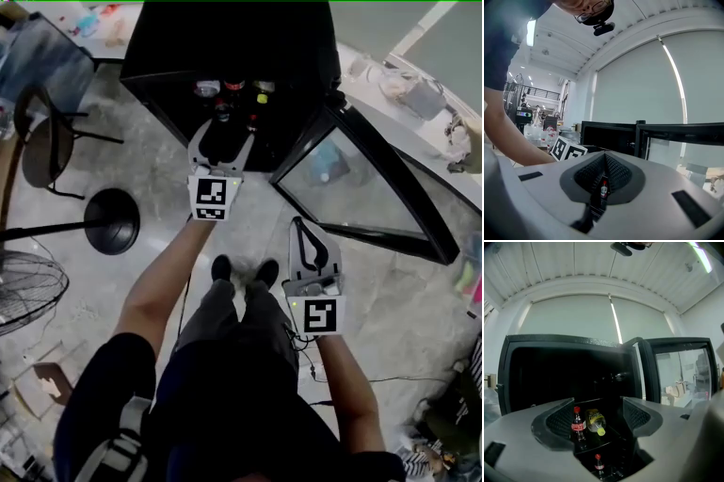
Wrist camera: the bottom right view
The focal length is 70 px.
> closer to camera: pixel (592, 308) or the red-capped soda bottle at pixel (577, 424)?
The red-capped soda bottle at pixel (577, 424).
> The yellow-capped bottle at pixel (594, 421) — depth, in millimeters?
284 mm.
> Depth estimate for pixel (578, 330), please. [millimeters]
980 mm.
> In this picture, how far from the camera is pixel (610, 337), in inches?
41.4 in.
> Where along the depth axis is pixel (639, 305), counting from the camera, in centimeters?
143.5 cm.
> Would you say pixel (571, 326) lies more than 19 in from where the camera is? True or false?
True.
